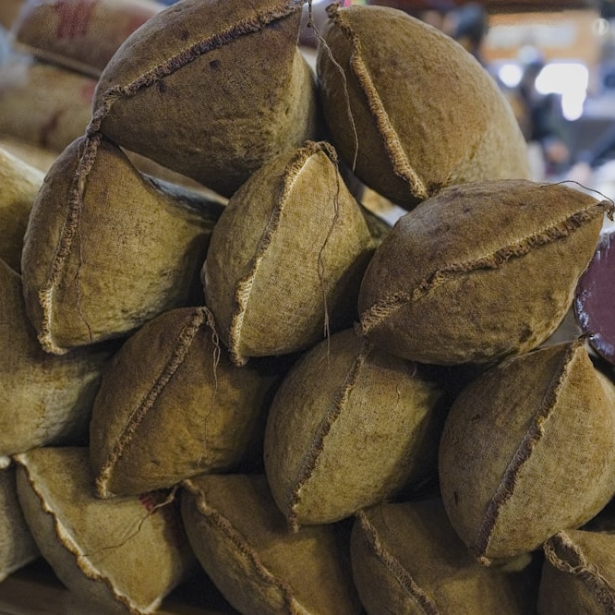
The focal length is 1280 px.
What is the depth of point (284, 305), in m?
1.148
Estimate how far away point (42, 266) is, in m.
1.196
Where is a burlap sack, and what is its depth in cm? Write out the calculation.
Position in the image: (478, 271)
Endpoints: (358, 330), (611, 206)
Span in the image = √((611 - 358)² + (330 - 206)²) = 282 px
True span ≈ 24.0 cm
Depth = focal length · true span / span in the image = 1280 · 24.0 / 282 = 108.9 cm
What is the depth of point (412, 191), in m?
1.207
